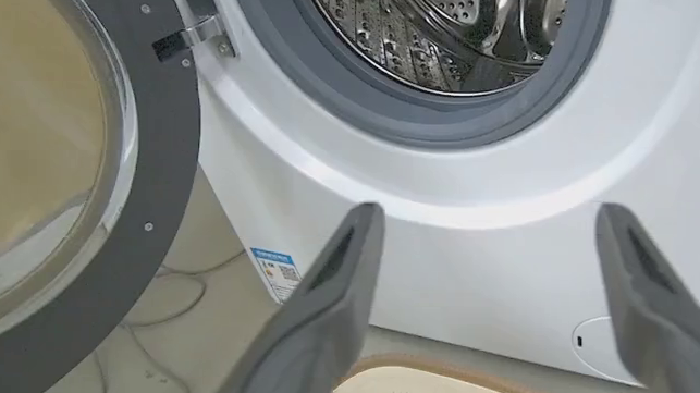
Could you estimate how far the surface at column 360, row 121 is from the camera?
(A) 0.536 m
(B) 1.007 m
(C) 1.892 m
A
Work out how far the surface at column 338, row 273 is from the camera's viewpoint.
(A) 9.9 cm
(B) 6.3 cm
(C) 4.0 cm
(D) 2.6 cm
A
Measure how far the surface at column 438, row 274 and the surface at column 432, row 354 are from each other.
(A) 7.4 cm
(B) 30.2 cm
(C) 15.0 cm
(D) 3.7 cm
C
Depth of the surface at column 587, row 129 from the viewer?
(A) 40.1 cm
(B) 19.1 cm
A
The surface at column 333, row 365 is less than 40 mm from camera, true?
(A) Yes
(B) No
B
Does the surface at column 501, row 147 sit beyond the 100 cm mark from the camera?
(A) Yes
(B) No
B
